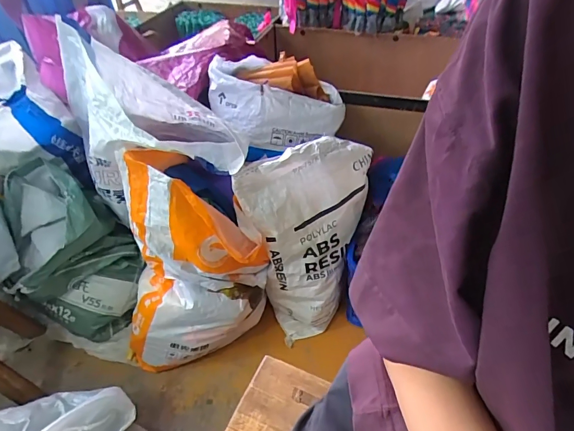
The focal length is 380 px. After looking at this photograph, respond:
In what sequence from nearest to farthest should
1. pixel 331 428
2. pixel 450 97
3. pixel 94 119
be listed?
pixel 450 97 < pixel 331 428 < pixel 94 119

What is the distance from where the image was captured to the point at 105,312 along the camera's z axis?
3.843 feet

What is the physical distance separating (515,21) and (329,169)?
2.805 feet

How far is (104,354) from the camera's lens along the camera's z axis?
3.900 feet

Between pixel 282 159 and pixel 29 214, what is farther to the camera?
pixel 29 214

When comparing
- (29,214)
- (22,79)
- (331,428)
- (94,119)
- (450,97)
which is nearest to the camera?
(450,97)

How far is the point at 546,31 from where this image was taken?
16.0 cm

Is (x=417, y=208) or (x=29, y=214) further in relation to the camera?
(x=29, y=214)

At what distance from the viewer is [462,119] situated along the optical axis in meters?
0.194

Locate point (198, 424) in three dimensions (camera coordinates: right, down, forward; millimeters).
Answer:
(-247, 585, 1057)

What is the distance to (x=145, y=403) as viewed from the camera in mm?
1109

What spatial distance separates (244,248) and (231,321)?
0.242 meters

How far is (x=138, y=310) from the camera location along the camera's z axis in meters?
1.078

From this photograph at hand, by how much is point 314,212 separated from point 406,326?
740 mm

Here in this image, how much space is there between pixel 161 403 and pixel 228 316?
1.114 feet

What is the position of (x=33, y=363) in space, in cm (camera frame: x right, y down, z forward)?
(-76.4, 44.6, 113.6)

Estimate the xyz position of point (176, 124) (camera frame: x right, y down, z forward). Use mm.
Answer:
(-335, -276, 1150)

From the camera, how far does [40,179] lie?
1131mm

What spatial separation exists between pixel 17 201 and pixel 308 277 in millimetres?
901

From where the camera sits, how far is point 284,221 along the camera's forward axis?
0.965 meters

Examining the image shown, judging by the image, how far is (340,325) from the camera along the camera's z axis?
1.245 meters

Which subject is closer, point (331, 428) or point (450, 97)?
point (450, 97)

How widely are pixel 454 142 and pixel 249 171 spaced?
28.23 inches
